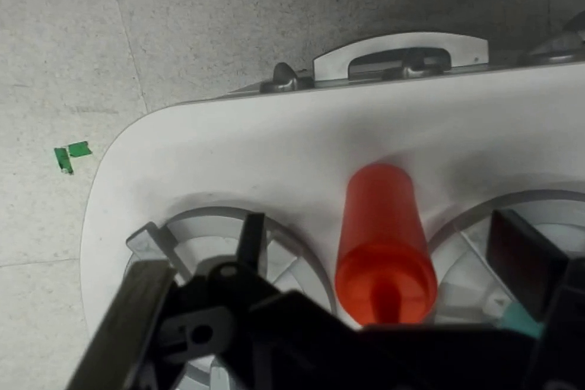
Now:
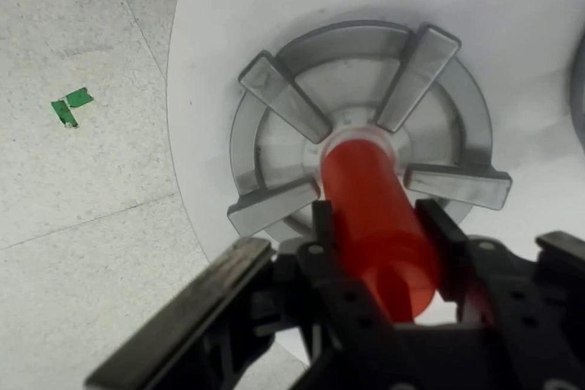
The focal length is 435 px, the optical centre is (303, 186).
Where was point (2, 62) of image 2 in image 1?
[20, 106]
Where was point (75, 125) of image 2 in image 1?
[71, 172]
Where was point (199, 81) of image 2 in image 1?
[109, 223]
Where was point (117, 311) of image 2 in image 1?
[71, 350]
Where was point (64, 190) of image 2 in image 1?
[48, 227]
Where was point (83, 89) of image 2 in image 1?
[85, 143]
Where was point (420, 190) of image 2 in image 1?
hidden
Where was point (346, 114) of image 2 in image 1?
hidden
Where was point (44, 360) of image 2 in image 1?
out of view
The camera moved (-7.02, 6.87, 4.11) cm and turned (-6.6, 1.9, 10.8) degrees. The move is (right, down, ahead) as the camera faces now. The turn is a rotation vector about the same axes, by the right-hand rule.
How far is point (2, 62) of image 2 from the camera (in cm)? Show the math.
Same point in image 1: (20, 106)
Lens distortion: small
Corrected for the turn = (20, 106) rotated by (6.6, -1.9, -10.8) degrees = (-23, 110)
Parallax in y = 110 - 62 = 48 px
Pixels from centre = 110 - 186 = -76 px
Depth = (focal length * move down - pixels from centre * move ahead) / parallax = (435 * 6.87 - (-76) * 4.11) / 48 = (2988.45 - (-312.36)) / 48 = 3300.81 / 48 = 68.8 cm
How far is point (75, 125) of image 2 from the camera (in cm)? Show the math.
Same point in image 1: (71, 172)
Lens distortion: small
Corrected for the turn = (71, 172) rotated by (6.6, -1.9, -10.8) degrees = (48, 167)
Parallax in y = 167 - 125 = 42 px
Pixels from centre = 167 - 186 = -19 px
Depth = (focal length * move down - pixels from centre * move ahead) / parallax = (435 * 6.87 - (-19) * 4.11) / 42 = (2988.45 - (-78.09)) / 42 = 3066.54 / 42 = 73.0 cm
